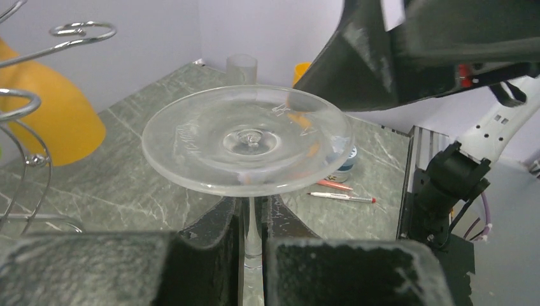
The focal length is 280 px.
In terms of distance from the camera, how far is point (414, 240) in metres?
0.48

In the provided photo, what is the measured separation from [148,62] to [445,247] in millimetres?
798

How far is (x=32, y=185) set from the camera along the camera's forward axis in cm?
48.2

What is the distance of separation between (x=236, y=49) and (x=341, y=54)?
30.16 inches

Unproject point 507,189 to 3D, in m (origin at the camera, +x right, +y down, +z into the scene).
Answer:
(0.532, 0.076, 0.607)

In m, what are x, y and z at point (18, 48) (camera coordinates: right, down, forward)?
(-0.431, -0.182, 0.468)

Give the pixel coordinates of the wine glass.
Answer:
[247, 139]

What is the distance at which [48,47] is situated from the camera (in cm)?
50.6

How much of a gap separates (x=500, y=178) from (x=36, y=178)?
0.97 metres

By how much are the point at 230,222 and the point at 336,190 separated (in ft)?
1.60

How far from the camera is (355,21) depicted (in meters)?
0.16

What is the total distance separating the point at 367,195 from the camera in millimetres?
554

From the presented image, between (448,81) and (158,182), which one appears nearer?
(448,81)

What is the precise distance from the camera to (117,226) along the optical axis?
0.44 meters

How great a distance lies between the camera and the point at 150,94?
2.405 feet

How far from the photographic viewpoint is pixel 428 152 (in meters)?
0.68

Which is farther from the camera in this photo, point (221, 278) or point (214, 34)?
point (214, 34)

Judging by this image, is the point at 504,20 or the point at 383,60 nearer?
the point at 504,20
